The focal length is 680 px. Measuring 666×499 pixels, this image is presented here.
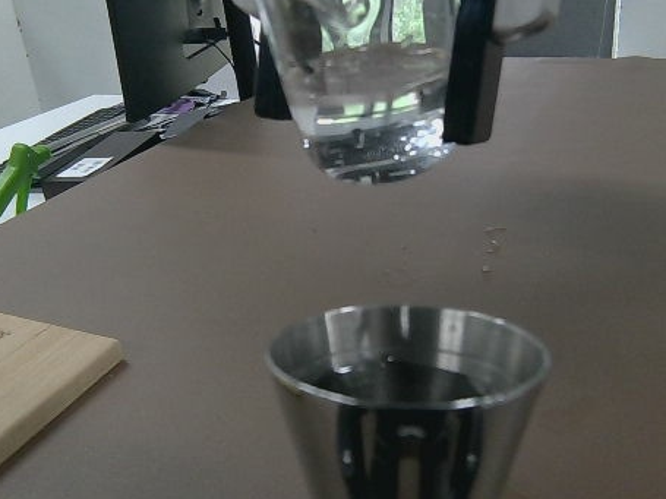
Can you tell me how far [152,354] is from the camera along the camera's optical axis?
492mm

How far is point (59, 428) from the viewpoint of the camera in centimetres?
42.8

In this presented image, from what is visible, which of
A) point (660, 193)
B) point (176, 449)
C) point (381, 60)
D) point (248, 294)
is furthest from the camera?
point (660, 193)

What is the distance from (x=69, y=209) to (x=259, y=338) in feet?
1.210

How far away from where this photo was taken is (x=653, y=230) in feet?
1.947

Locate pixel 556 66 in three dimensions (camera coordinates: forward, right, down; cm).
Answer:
(117.7, 39.2, -32.1)

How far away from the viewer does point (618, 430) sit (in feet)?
1.253

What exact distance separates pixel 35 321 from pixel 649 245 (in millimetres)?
495

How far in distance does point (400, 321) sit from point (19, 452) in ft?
0.970

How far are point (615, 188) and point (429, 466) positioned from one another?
0.556 m

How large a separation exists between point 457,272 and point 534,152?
0.990ft

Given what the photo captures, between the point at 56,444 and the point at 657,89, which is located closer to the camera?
the point at 56,444

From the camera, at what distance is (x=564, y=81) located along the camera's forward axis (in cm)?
108.0

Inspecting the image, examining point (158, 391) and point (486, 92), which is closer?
point (486, 92)

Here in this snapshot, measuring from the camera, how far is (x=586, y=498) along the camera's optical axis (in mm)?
343

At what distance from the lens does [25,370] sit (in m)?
0.456

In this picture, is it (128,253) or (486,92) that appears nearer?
(486,92)

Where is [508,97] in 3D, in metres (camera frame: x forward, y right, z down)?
(1.019, 0.266, -0.231)

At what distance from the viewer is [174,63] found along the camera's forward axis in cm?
104.9

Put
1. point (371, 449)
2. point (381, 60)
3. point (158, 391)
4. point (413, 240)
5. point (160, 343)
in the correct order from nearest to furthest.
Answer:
1. point (381, 60)
2. point (371, 449)
3. point (158, 391)
4. point (160, 343)
5. point (413, 240)

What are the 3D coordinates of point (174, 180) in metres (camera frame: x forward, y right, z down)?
(0.817, -0.190, -0.083)

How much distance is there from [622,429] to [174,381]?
0.280 m

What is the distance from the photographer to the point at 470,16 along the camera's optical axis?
14.9 cm
